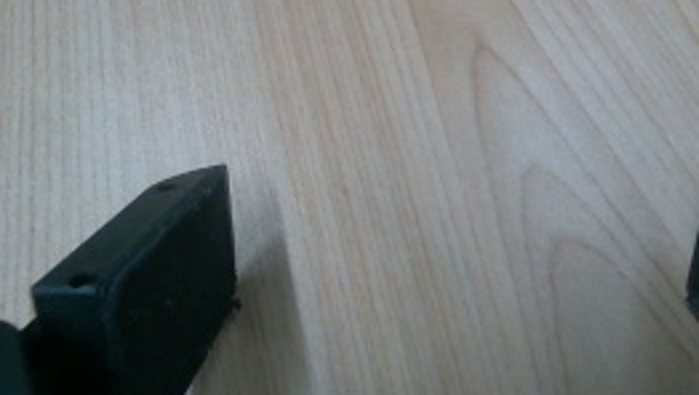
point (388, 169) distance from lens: 0.117 meters
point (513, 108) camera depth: 0.120 meters
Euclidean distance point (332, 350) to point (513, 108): 0.061 meters
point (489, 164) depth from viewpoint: 0.114 meters
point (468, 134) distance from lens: 0.118 meters
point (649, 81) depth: 0.118 meters
